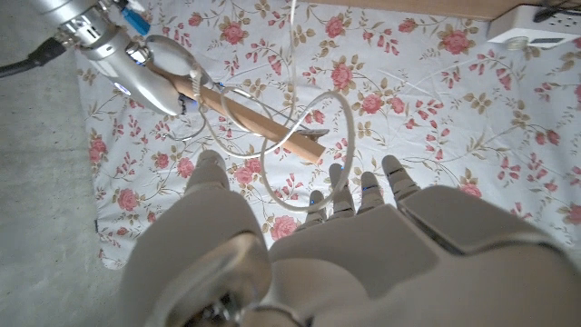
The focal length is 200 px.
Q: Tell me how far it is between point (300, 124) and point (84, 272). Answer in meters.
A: 1.124
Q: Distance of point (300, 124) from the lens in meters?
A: 0.574
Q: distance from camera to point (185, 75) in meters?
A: 0.292
